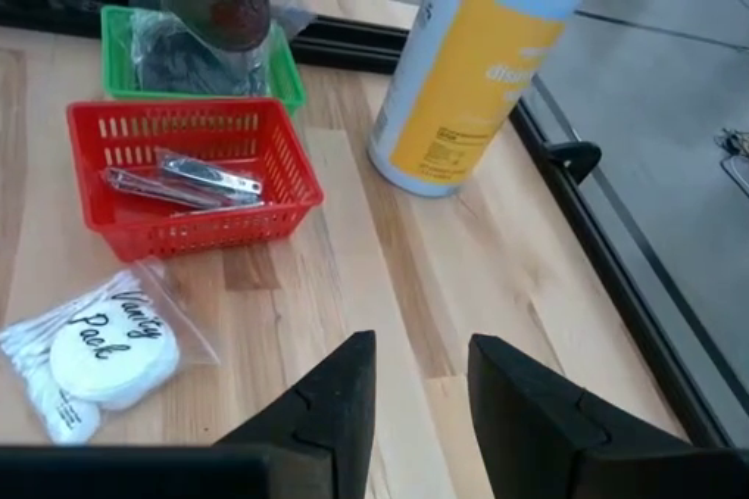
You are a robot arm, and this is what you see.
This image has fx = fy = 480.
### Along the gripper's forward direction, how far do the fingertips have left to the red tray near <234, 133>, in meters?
The red tray near <234, 133>: 0.315 m.

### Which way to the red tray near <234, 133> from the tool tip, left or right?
Confirmed: left.

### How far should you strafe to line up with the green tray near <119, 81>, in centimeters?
21.1 cm left.

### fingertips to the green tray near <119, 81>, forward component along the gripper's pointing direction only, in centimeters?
Roughly 30.0 cm ahead of the tips.

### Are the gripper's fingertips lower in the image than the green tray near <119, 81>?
Yes.

